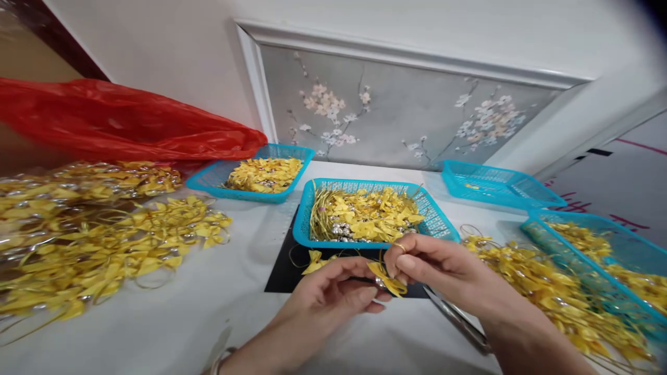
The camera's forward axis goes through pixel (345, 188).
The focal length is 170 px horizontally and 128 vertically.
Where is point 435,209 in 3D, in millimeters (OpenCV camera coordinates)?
(186, 59, 343)

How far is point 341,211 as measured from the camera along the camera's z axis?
355 millimetres

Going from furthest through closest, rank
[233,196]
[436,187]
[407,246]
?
[436,187]
[233,196]
[407,246]

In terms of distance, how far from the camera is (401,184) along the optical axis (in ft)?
1.340

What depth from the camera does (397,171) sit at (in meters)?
0.586

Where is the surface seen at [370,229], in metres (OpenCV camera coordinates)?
(0.048, 0.105, 0.319)

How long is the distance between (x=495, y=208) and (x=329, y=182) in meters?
0.474

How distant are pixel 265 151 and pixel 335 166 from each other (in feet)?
0.751

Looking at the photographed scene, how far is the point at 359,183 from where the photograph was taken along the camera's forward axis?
39.7 cm

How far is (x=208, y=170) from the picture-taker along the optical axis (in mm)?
363

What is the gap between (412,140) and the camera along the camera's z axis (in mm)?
518

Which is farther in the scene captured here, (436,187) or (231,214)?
(436,187)

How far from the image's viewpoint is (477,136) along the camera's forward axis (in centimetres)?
50.5

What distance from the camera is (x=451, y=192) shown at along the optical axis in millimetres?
504

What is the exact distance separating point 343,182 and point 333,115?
256mm

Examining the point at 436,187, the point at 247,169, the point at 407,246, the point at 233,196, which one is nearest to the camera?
the point at 407,246

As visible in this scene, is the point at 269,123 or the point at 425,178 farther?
the point at 425,178

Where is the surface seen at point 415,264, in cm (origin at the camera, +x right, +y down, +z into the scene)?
(6.4, 9.2, 15.1)

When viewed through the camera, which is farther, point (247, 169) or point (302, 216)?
point (247, 169)

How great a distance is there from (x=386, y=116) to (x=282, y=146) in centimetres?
32.8

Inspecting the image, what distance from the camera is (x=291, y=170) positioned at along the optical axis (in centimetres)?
47.4

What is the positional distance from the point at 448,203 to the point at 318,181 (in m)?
0.365

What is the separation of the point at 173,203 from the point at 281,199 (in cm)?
20.0
